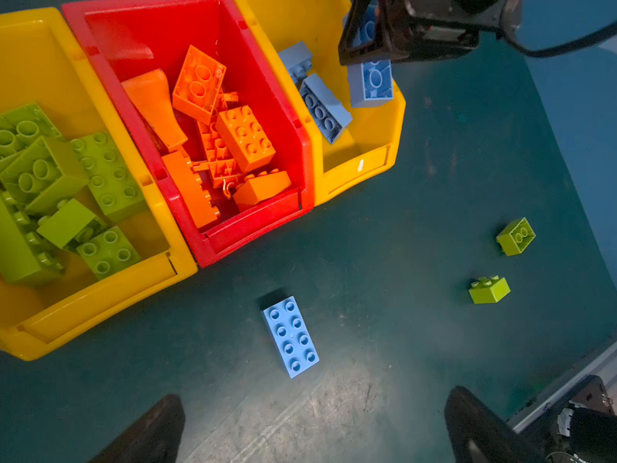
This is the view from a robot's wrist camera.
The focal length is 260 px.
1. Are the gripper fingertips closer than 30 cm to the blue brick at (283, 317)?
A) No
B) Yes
B
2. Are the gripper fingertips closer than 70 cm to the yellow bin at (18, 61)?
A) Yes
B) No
A
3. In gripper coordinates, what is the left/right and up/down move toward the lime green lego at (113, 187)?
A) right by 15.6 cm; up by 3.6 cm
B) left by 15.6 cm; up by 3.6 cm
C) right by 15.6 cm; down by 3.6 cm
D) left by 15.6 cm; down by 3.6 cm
B
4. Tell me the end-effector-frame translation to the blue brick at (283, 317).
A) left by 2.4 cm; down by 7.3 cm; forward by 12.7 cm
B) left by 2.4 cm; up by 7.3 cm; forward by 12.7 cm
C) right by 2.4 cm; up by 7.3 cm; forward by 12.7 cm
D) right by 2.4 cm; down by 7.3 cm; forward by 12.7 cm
A
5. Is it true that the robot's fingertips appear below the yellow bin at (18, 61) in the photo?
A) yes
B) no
A
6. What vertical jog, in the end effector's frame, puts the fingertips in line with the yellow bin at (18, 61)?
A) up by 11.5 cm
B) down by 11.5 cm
A
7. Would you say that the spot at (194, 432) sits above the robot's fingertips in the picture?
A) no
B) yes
A
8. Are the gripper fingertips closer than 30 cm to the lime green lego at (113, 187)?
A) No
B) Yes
B
